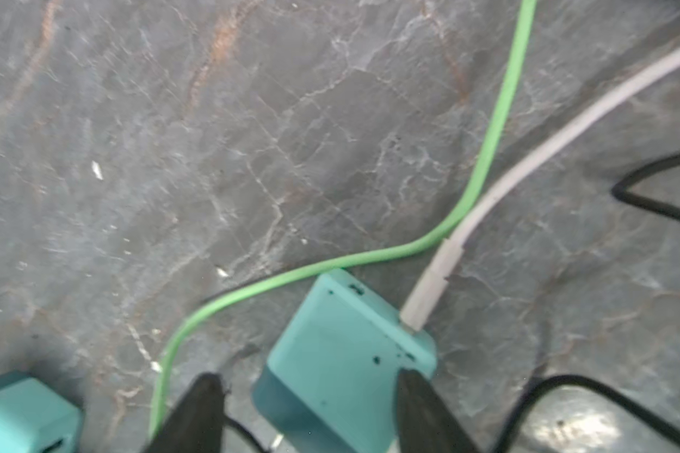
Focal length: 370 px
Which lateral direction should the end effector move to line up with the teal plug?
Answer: left
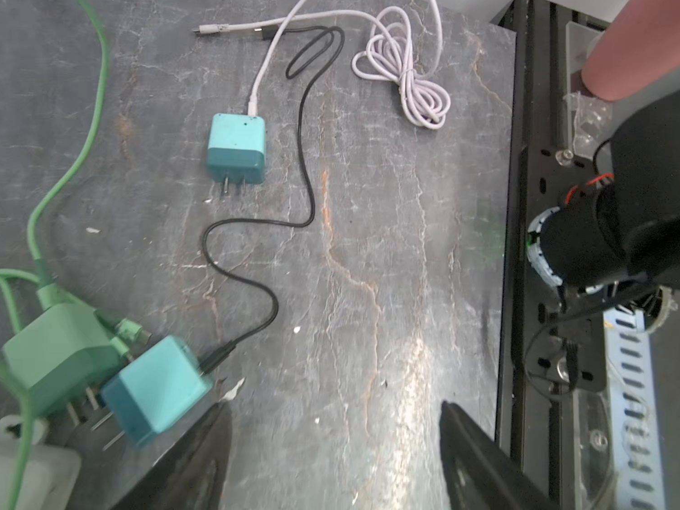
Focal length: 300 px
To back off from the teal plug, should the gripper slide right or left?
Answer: right
